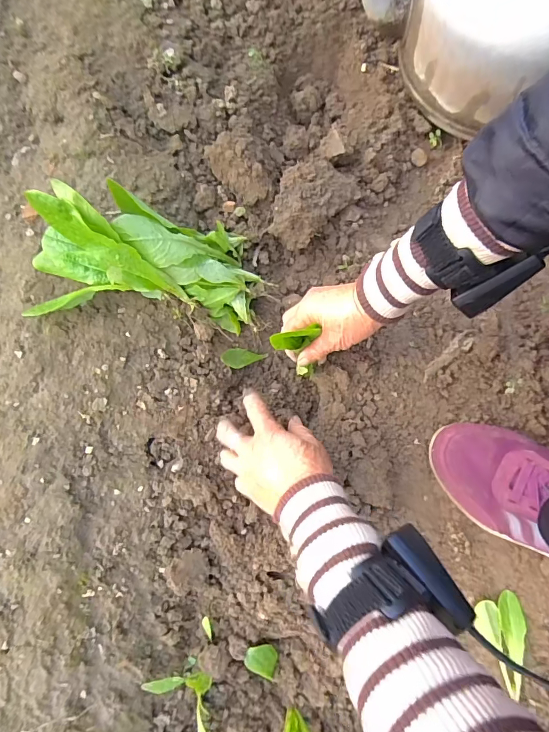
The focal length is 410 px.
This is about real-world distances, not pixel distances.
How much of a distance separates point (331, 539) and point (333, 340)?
181 millimetres

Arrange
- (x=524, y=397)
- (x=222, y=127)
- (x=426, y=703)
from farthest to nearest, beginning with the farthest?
(x=222, y=127), (x=524, y=397), (x=426, y=703)

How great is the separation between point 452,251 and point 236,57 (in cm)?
40.6

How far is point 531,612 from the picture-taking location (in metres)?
0.414

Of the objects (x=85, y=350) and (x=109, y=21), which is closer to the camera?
(x=85, y=350)

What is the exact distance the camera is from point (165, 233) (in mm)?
387

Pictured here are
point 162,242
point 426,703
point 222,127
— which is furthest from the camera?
point 222,127

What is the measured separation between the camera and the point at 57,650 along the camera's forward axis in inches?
14.60

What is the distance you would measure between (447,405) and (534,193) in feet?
0.837

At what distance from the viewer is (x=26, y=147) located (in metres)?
0.451

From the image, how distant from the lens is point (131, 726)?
1.262 feet

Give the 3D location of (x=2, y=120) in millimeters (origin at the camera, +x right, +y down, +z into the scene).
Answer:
(-322, -292, 485)

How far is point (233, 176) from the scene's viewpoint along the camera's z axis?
17.93 inches

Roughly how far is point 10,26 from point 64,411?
0.485 meters

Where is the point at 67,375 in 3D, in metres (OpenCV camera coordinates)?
(-0.207, 0.010, 0.410)

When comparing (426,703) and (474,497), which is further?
(474,497)

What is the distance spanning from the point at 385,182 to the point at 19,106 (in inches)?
17.20

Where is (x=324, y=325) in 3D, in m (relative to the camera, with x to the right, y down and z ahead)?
(0.046, -0.038, 0.380)

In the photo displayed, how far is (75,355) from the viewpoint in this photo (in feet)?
1.356

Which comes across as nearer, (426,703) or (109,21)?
(426,703)

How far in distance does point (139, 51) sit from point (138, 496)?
0.492 meters

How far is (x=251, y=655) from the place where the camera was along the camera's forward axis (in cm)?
39.7

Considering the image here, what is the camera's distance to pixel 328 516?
0.285m
